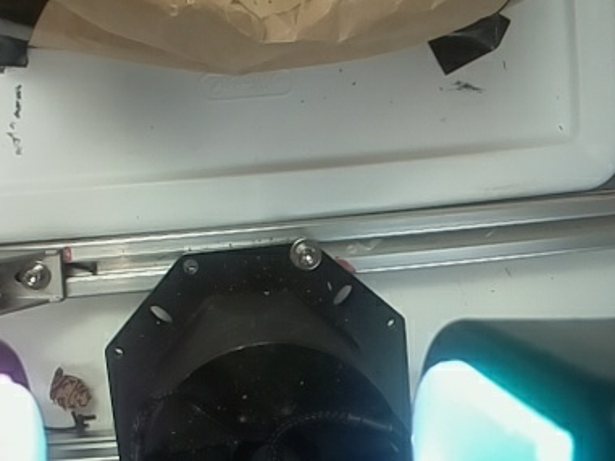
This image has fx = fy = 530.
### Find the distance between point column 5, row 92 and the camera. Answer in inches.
9.8

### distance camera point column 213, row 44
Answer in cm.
15.5

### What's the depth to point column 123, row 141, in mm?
262

